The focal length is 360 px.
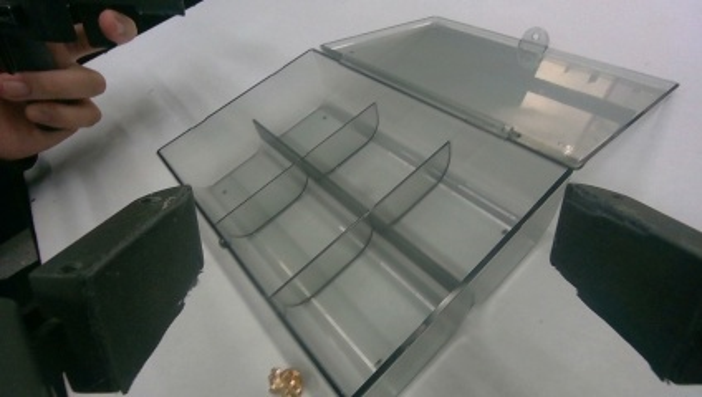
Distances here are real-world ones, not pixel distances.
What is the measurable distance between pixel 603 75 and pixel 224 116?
24.4cm

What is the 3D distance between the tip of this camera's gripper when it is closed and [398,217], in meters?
0.086

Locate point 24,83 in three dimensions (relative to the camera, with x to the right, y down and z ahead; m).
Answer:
(-0.215, -0.076, 0.236)

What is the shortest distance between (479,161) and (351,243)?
0.298 feet

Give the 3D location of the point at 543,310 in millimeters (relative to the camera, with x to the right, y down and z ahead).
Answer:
(84, 49, 155)

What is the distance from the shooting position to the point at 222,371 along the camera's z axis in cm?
17.0

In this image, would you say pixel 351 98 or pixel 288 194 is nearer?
pixel 288 194

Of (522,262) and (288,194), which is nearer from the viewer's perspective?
(522,262)

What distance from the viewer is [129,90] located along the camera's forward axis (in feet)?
1.204

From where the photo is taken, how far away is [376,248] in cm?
18.8

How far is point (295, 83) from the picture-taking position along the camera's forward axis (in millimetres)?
249

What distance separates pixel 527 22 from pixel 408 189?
200 mm

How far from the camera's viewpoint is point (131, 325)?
0.206 ft

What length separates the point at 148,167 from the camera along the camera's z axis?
0.922ft

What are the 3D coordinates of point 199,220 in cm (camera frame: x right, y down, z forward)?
(-9.7, 1.5, 23.1)

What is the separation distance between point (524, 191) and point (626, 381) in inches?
3.68

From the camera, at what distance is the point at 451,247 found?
18.0cm

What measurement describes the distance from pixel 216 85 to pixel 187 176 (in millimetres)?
138

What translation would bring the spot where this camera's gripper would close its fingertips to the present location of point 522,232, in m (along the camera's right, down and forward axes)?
(0.059, 0.007, 0.028)

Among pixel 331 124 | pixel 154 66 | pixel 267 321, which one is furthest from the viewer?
pixel 154 66

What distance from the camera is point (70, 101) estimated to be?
26.7 centimetres

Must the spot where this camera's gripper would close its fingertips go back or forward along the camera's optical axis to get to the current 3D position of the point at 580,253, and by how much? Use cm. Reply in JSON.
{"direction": "back", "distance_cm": 3.8}

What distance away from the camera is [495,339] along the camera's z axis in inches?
5.99

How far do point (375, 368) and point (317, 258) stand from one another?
53 millimetres

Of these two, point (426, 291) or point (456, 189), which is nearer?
point (426, 291)

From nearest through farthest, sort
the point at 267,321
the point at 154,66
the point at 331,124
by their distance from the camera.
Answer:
the point at 267,321 → the point at 331,124 → the point at 154,66

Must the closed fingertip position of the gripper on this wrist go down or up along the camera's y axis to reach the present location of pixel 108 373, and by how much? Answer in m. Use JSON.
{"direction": "down", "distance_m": 0.022}
